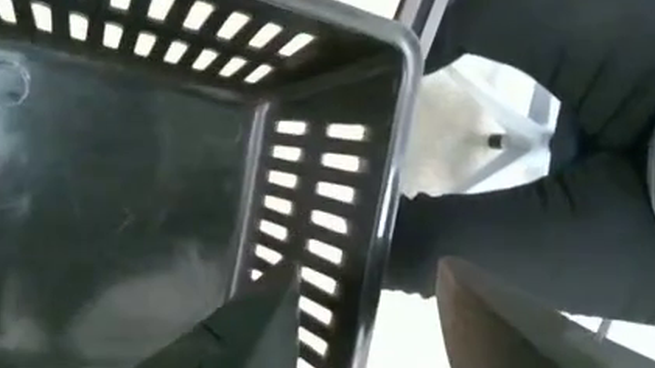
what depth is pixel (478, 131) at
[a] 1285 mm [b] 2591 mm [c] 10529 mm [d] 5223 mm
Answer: a
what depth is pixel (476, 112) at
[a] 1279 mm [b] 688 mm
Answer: a
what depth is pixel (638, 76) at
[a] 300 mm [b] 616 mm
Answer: b
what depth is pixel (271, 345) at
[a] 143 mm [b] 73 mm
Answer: b
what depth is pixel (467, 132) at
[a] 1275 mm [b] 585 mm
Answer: a
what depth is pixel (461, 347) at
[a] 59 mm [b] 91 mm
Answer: b
